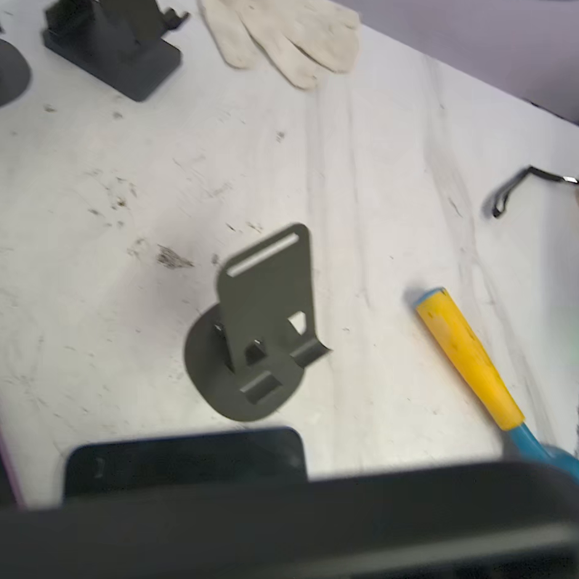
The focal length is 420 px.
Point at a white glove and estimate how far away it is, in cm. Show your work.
Position in the image: (289, 20)
Endpoints: (200, 1), (354, 60)
Apparent size = √((354 − 200)² + (60 − 1)²) = 165 px
True size ≈ 16.9 cm
Distance = focal length × true size / apparent size = 420 × 16.9 / 165 = 43.0 cm
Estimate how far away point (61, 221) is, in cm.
31.7
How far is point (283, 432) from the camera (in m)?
0.273
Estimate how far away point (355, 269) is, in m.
0.337
